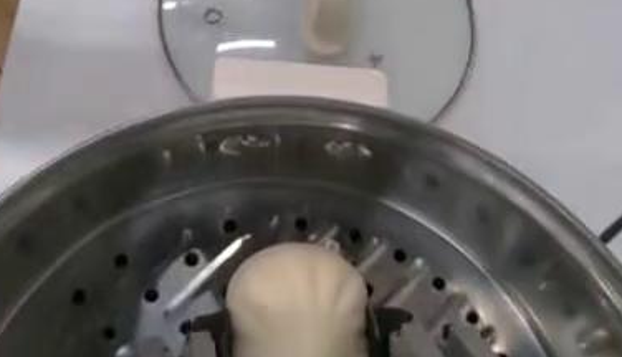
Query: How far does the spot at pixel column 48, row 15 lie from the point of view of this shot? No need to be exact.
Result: 45 centimeters.
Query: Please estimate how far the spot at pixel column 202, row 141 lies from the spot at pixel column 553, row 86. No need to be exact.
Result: 37 centimeters.
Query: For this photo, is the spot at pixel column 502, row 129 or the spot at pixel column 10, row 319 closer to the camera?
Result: The spot at pixel column 10, row 319.
